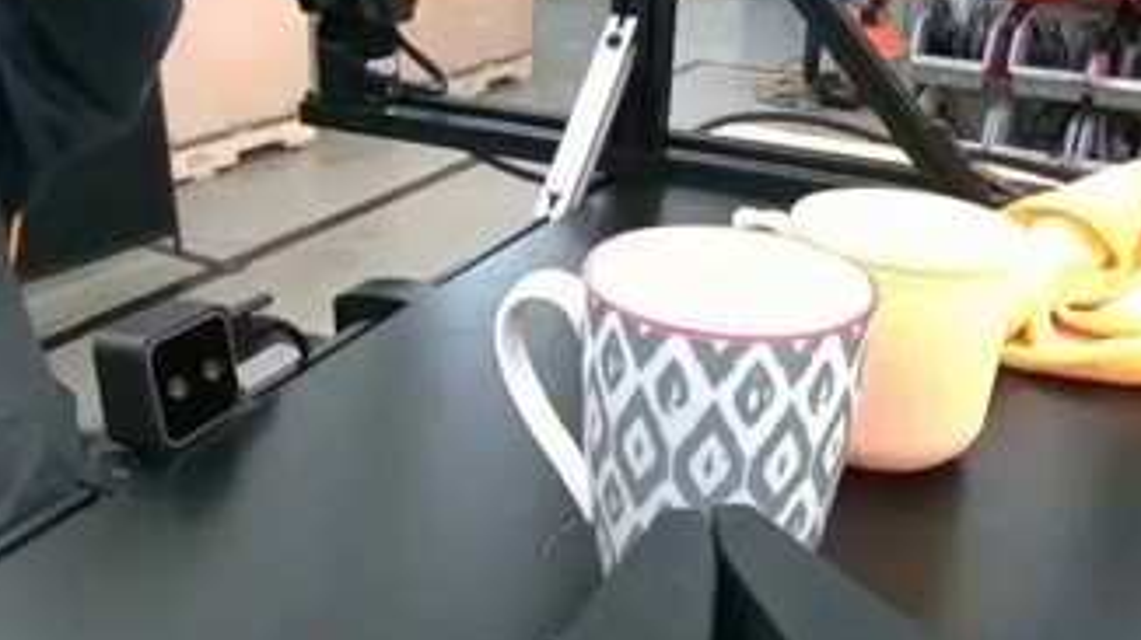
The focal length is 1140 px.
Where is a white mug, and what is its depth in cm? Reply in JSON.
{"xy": [715, 313], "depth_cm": 30.4}
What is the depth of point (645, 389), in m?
0.307
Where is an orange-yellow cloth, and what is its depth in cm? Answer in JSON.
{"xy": [1121, 323], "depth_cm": 53.3}
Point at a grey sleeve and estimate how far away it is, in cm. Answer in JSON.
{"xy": [54, 8], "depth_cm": 54.8}
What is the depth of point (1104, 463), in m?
0.450
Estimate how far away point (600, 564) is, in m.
0.375
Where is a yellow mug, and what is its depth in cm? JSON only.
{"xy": [943, 250], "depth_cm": 40.6}
